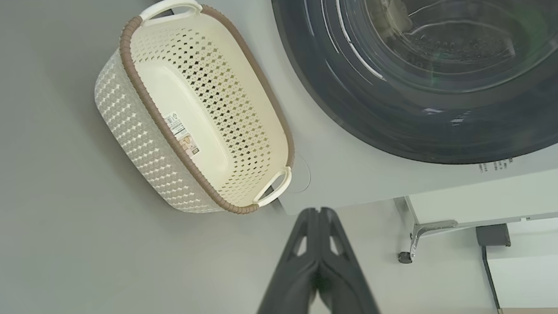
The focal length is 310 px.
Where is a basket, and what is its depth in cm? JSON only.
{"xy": [185, 99], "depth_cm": 57.2}
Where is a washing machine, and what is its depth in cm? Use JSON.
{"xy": [470, 65], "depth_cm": 43.7}
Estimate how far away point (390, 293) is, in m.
1.15
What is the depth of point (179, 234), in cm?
50.1
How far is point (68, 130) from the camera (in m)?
0.40
